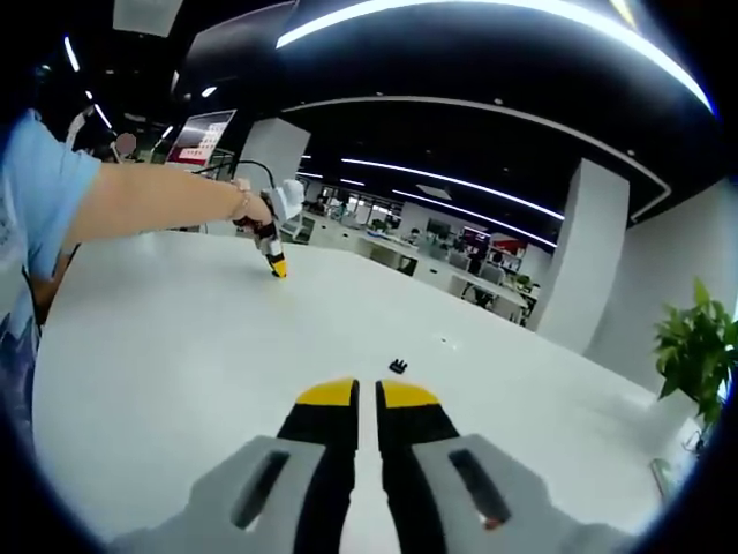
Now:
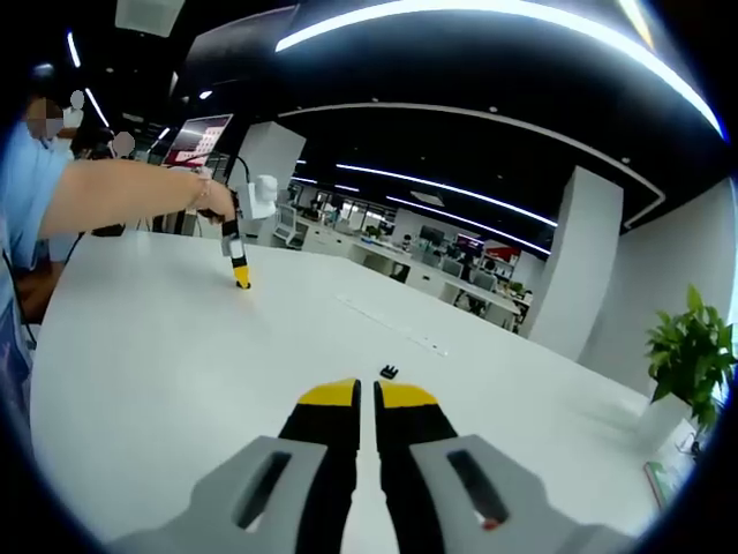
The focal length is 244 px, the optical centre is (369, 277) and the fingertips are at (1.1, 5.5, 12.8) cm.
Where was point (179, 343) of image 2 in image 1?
[188, 343]
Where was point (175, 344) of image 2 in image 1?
[184, 344]
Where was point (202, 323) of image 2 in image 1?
[211, 322]
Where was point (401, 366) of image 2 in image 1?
[409, 360]
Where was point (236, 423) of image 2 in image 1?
[240, 423]
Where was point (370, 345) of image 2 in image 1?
[378, 339]
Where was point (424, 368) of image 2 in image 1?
[434, 363]
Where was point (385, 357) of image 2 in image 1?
[393, 351]
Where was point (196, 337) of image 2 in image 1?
[205, 337]
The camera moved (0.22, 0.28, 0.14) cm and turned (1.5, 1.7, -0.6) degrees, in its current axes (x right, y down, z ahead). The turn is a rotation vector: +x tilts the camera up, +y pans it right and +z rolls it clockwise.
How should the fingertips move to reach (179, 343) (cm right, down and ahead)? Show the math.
In image 1: (188, 343)
Lens distortion: too large to triangulate
Depth by eye ≈ 19.7 cm
Right of the camera ≈ -20.4 cm
Down from the camera ≈ 7.1 cm
Offset = (right, down, depth) - fingertips = (-20.4, 7.1, 19.7) - (1.1, 5.5, 12.8) = (-21.5, 1.6, 6.9) cm
Between the fingers? no
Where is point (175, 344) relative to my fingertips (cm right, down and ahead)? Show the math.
In image 1: (184, 344)
Lens distortion: too large to triangulate
Depth by eye ≈ 19.2 cm
Right of the camera ≈ -20.6 cm
Down from the camera ≈ 7.2 cm
Offset = (right, down, depth) - fingertips = (-20.6, 7.2, 19.2) - (1.1, 5.5, 12.8) = (-21.7, 1.7, 6.4) cm
Between the fingers? no
